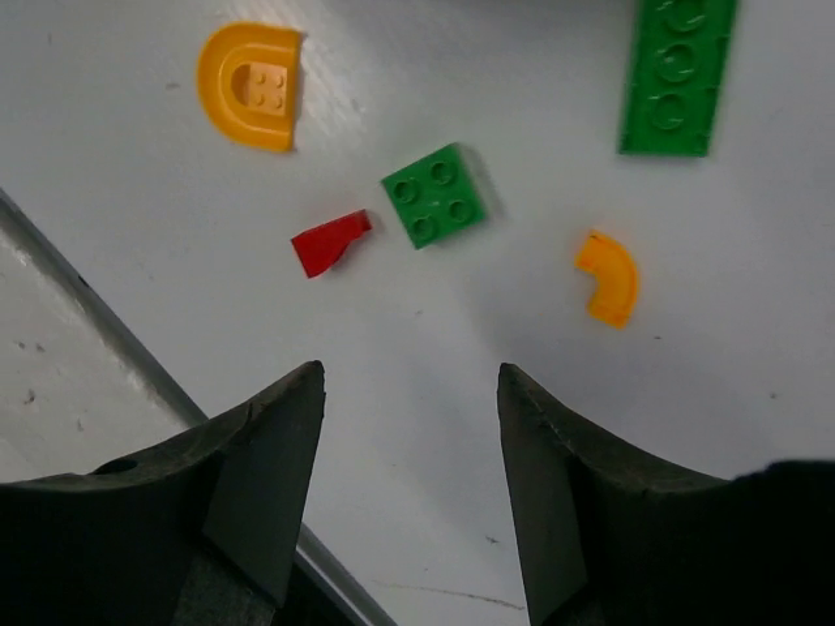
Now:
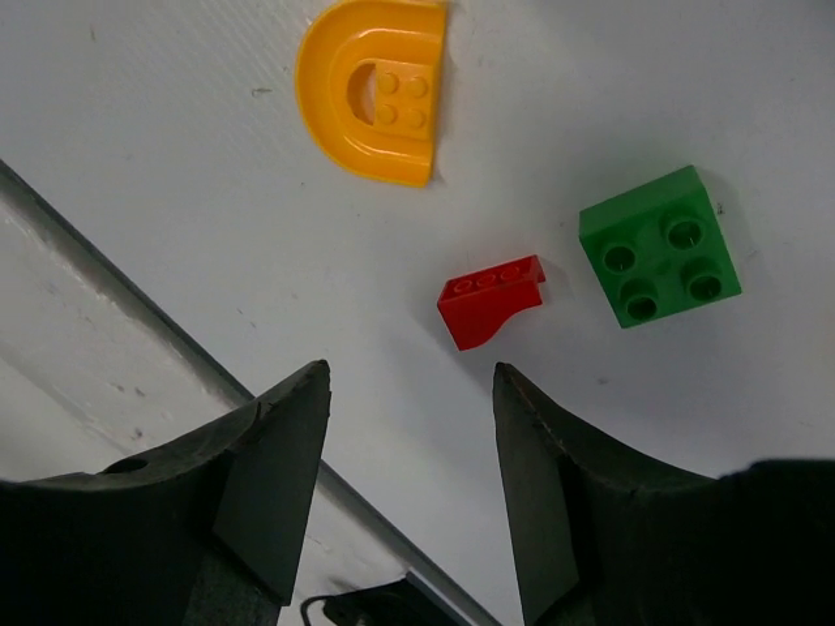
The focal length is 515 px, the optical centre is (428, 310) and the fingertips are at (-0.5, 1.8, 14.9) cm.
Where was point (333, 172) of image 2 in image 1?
[222, 145]
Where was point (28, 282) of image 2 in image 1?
out of view
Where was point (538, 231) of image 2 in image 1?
[362, 187]
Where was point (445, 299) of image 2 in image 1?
[297, 236]
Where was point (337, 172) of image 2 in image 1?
[225, 145]
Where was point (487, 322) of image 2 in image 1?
[325, 251]
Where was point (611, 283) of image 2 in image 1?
[405, 213]
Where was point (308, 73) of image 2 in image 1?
[205, 70]
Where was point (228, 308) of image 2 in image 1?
[131, 262]
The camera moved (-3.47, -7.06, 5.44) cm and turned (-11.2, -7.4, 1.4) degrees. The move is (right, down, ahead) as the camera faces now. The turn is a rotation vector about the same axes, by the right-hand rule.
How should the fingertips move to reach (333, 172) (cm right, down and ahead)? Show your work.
Same point in image 1: (222, 145)
Lens distortion: small
With the camera's turn undone = (222, 145) rotated by (11.2, 7.4, -1.4) degrees = (277, 40)
Parallax in y = 40 - 172 = -132 px
Pixels from centre = 40 - 310 = -270 px
Depth = (focal length × move down - pixels from centre × move ahead) / parallax = (515 × (-7.06) - (-270) × 5.44) / (-132) = (-3635.9 - (-1468.8)) / (-132) = -2167.1 / (-132) = 16.4 cm
Right of the camera = (x - centre x) × depth / focal length = (333 - 428) × 16.4 / 515 = -3.0 cm
Down from the camera = (y - centre y) × depth / focal length = (172 - 310) × 16.4 / 515 = -4.4 cm
From the fingertips = (right, down, depth) - fingertips = (-3.0, -4.4, 16.4) - (-0.5, 1.8, 14.9) = (-2.5, -6.2, 1.5) cm
Between the fingers? no
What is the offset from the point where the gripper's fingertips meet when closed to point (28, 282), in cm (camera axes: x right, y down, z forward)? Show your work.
Same point in image 1: out of view, so can't triangulate
Estimated depth ≈ 22.5 cm
Right of the camera ≈ -17.8 cm
Down from the camera ≈ -1.2 cm
From the fingertips = (right, down, depth) - fingertips = (-17.8, -1.2, 22.5) - (-0.5, 1.8, 14.9) = (-17.3, -3.0, 7.6) cm
Between the fingers? no
